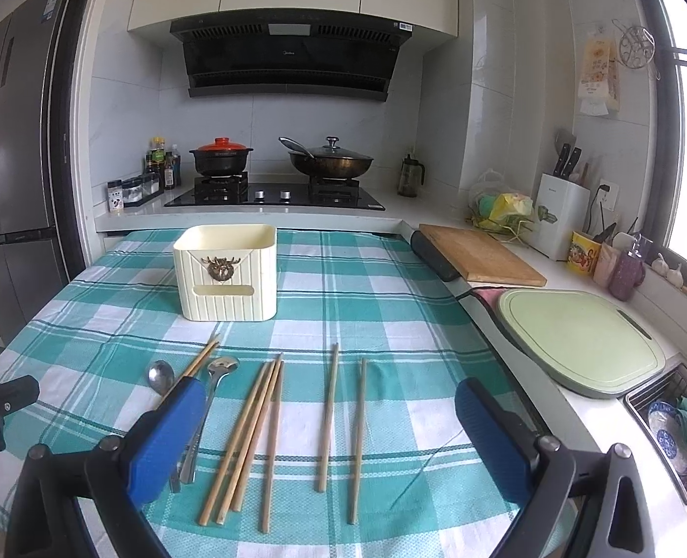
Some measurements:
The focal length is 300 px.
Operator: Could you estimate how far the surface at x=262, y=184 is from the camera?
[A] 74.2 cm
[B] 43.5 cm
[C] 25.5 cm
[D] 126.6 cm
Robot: D
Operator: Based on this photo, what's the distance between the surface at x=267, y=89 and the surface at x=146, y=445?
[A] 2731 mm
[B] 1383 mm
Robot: B
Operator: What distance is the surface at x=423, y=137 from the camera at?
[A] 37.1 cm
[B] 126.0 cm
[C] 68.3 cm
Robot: B
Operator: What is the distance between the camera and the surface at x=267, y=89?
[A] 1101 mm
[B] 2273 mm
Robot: A
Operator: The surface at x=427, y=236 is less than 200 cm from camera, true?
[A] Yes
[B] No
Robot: A
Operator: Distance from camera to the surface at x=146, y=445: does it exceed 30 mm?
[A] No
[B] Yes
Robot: B
